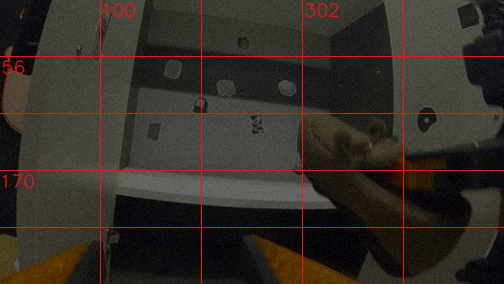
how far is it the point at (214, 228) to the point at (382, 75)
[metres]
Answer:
0.592 m
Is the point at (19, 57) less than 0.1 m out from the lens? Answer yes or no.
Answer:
no
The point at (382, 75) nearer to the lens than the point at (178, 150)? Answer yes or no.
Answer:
yes
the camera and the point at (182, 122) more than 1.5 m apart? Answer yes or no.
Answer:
no
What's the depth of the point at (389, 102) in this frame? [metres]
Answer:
0.575 m
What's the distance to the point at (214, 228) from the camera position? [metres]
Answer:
0.758 m
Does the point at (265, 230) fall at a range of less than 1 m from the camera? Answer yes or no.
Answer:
yes
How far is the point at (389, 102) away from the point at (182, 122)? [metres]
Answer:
0.500 m
